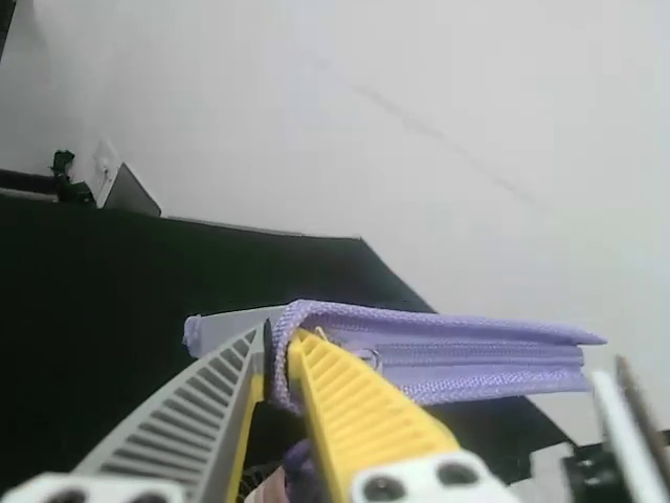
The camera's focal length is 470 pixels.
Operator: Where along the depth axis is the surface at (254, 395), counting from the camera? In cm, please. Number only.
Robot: 12
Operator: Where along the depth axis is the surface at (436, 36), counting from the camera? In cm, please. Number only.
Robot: 71
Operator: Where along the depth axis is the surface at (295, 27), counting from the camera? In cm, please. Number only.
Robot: 91
